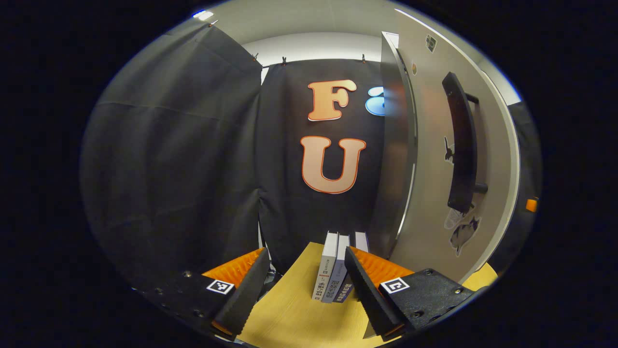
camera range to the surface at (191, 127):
44.1 cm
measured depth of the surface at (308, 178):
80.0 cm
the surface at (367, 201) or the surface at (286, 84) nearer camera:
the surface at (367, 201)
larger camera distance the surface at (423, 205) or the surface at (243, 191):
the surface at (243, 191)
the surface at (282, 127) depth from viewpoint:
83.3 cm
